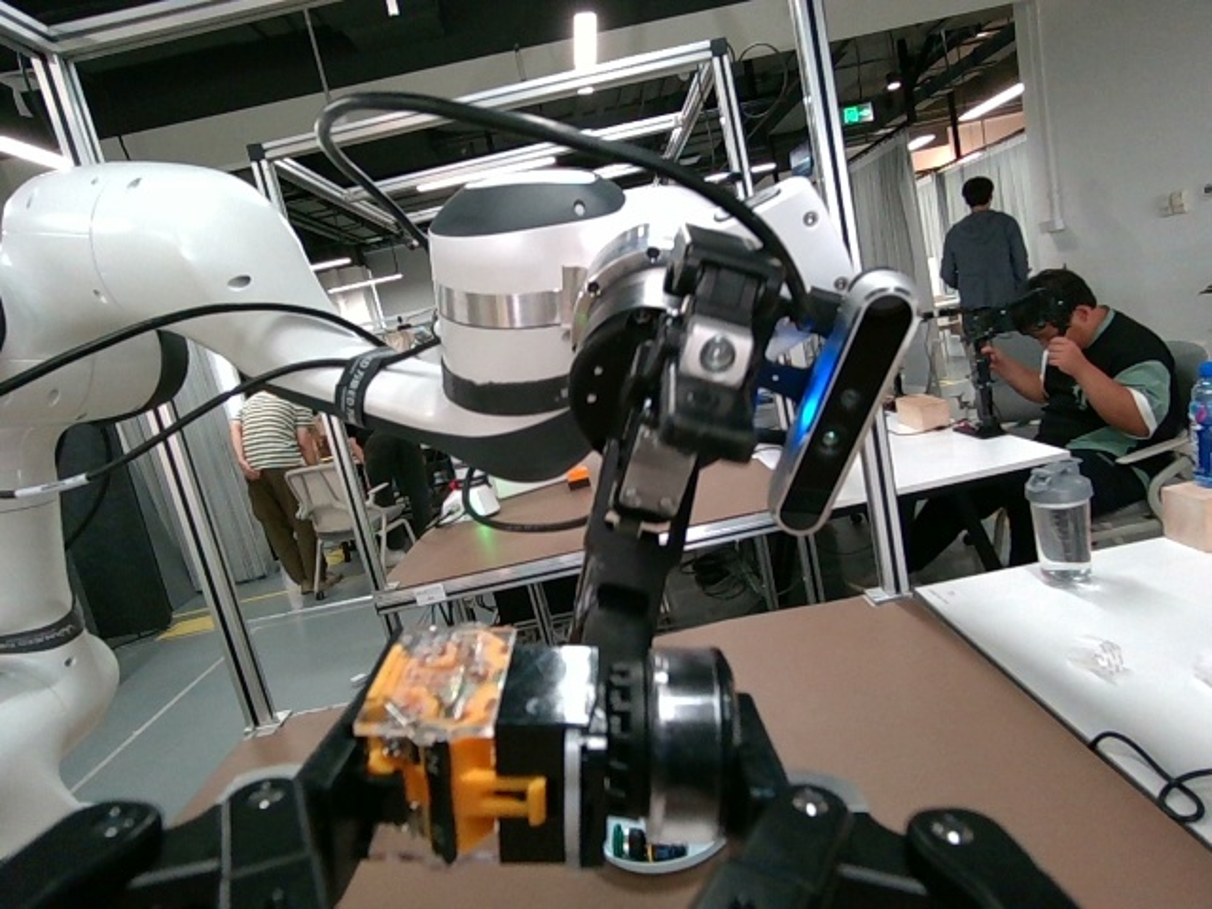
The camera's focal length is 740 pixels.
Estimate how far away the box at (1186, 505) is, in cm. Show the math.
Actual size ~ 10.5 cm
Edge pixels: (1186, 483), (1186, 544)
Size in pixels = 544 - 483 = 61 px
Distance = focal length * actual size / size in pixels = 740 * 10.5 / 61 = 127.4 cm
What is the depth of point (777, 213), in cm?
28.3
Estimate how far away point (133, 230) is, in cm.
41.9
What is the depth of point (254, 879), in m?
0.09
